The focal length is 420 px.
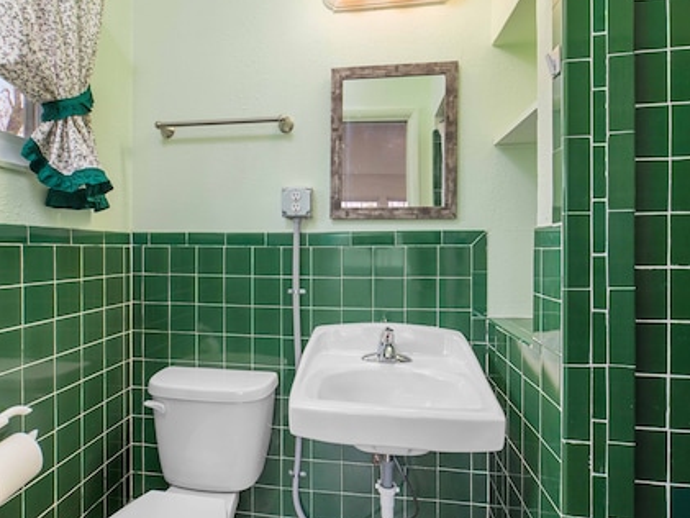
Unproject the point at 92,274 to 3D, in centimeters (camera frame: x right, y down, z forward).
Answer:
(-87, 5, 134)

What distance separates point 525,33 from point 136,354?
1.79 m

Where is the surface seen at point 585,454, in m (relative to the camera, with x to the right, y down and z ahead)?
(0.49, 0.40, 0.92)

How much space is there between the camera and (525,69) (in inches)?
57.5

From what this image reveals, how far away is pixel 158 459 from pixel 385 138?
1.49m

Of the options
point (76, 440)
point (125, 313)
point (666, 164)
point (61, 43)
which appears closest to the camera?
point (666, 164)

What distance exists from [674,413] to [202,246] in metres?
1.41

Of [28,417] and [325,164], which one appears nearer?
[28,417]

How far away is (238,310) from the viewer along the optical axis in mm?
1531

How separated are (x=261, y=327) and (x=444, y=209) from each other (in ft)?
2.56

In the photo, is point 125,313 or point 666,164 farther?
point 125,313

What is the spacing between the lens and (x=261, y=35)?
151 centimetres

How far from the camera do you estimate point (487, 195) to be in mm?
1485

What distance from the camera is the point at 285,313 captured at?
1.52 m

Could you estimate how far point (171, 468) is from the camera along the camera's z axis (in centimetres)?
139

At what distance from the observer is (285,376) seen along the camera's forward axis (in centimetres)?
152

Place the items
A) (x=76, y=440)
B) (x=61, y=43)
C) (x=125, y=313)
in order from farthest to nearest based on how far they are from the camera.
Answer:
(x=125, y=313) > (x=76, y=440) > (x=61, y=43)

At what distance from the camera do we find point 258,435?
1.40 m

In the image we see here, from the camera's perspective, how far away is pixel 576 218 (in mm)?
904

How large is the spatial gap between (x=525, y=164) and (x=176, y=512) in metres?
1.56

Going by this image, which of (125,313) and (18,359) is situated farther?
(125,313)

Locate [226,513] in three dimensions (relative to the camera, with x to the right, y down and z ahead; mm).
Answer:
(-349, 739, 1201)

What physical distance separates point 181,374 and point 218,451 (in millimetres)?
289
